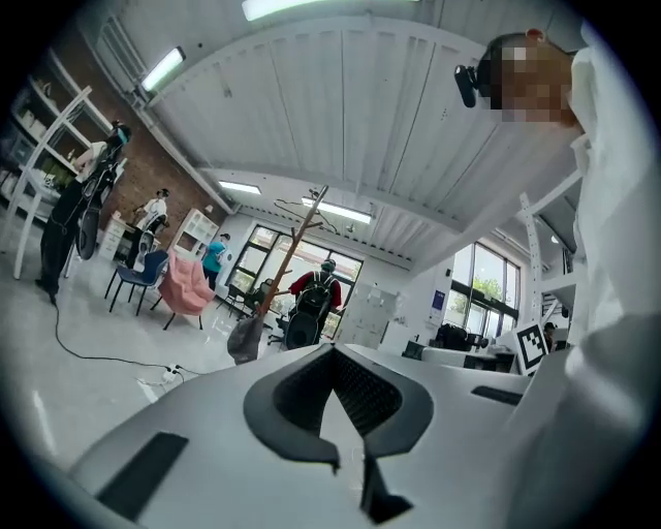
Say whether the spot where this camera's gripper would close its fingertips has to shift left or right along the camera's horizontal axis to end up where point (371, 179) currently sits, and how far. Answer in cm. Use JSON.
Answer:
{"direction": "right", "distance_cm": 55.8}

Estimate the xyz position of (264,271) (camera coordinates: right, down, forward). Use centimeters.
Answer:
(-191.9, 16.7, 427.8)

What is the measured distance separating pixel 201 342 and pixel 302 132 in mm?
3042

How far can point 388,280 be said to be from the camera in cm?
375.6

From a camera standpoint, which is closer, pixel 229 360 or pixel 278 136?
pixel 229 360

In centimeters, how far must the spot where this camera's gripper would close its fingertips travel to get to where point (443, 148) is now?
201.9

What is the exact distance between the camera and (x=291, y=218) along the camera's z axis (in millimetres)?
4223

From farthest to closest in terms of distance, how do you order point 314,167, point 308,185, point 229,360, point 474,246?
point 474,246 → point 308,185 → point 314,167 → point 229,360

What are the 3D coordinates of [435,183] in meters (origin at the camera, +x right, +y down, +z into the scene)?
(1.304, -1.036, 1.625)

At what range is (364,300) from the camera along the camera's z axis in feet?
10.514

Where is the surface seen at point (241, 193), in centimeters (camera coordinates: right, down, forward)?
(-257.3, -204.2, 385.1)

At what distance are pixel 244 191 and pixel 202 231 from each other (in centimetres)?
165.4

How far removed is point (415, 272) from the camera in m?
3.547

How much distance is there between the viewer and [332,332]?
12.158ft

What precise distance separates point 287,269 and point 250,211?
2.283 meters

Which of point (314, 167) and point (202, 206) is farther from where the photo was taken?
point (202, 206)

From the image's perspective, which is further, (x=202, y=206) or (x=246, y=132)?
(x=202, y=206)

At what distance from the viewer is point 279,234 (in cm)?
459.5

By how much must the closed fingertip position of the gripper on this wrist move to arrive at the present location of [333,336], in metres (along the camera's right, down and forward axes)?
(0.024, 1.705, 3.559)

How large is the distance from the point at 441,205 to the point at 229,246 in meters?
5.221

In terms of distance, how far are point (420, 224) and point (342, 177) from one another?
60.90 inches

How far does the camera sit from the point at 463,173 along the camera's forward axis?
4.247ft

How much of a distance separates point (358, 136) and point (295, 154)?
3.474 feet

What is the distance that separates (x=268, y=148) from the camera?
208.5 cm

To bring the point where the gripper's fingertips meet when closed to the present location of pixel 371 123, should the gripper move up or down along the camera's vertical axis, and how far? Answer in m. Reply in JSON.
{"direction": "up", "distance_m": 1.549}

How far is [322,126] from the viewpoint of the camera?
1509mm

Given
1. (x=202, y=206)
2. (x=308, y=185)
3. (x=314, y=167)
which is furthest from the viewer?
(x=202, y=206)
